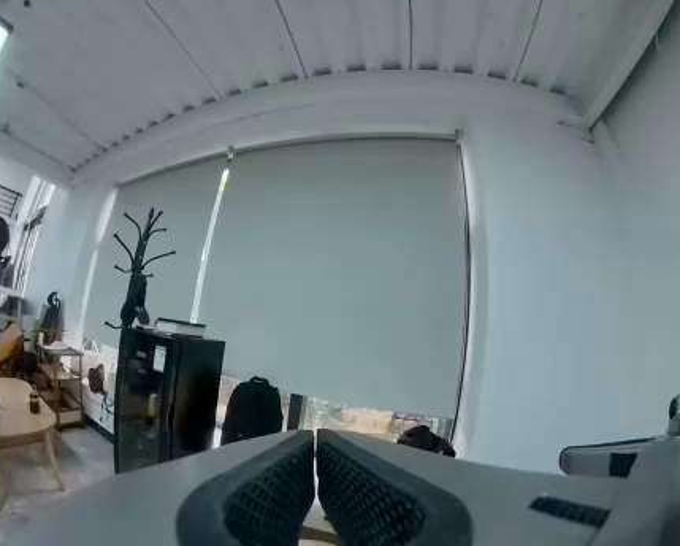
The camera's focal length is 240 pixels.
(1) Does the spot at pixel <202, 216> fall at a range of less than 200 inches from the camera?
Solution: Yes.
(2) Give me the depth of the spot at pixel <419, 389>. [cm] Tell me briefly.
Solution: The spot at pixel <419, 389> has a depth from the camera of 127.2 centimeters.
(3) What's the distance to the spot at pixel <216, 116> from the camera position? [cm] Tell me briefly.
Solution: Along the camera's viewing axis, the spot at pixel <216, 116> is 191.6 centimeters out.
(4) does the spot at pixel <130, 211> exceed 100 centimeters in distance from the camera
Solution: Yes.
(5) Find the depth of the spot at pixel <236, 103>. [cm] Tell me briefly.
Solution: The spot at pixel <236, 103> lies at roughly 190.7 centimeters from the camera.
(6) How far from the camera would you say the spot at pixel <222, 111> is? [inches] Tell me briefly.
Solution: The distance between the lens and the spot at pixel <222, 111> is 75.4 inches.
